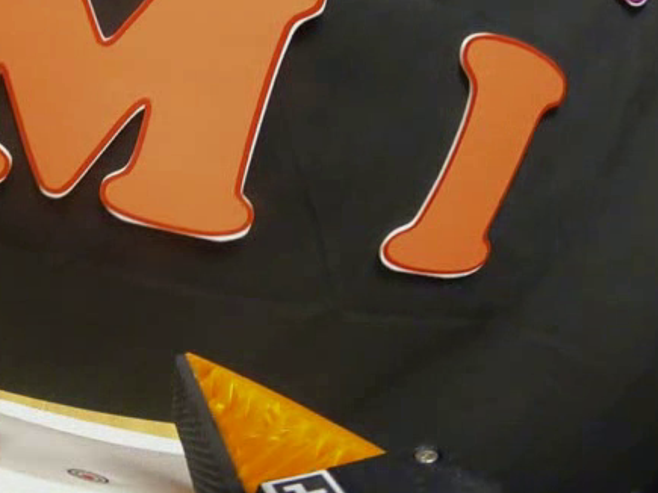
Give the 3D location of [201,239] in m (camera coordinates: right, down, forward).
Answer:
(-0.119, -0.007, 0.444)

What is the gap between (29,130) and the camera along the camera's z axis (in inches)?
13.28

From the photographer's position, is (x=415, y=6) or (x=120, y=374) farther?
(x=120, y=374)

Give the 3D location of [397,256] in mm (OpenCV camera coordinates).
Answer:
(75, 14, 521)

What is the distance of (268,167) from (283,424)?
12.94 inches

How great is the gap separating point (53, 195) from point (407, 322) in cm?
43.6

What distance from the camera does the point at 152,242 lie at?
0.43 metres

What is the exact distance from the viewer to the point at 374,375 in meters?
0.64

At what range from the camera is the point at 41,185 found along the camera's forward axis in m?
0.37

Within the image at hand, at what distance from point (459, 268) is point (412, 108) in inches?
8.86

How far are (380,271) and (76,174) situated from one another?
13.03 inches

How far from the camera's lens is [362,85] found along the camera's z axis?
0.40 m

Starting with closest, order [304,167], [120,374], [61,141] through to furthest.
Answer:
[61,141] → [304,167] → [120,374]

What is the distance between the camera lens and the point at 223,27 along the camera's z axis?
1.100ft

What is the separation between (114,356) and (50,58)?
0.38 metres

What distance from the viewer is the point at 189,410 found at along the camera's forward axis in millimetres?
128

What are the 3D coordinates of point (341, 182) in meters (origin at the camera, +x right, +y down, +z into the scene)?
(0.012, -0.065, 0.449)

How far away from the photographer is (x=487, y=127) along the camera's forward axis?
18.34 inches

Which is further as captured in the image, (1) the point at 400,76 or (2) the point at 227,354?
(2) the point at 227,354

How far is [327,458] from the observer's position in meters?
0.10

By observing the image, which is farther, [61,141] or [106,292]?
[106,292]

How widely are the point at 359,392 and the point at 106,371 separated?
33.7 cm

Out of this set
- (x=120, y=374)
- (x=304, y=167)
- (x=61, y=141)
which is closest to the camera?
(x=61, y=141)
